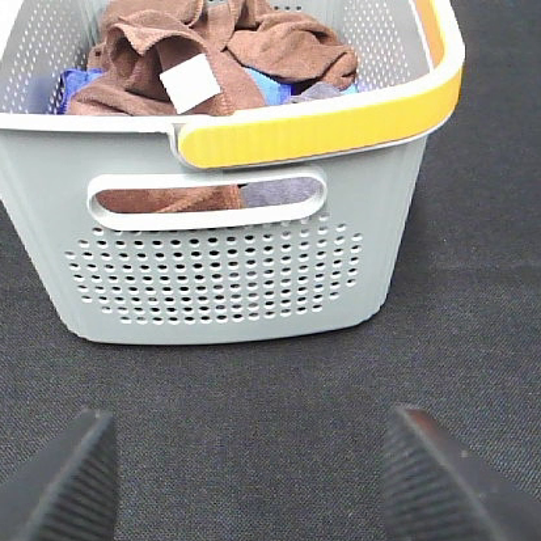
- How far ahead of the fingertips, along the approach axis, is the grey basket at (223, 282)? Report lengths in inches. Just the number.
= 10.1
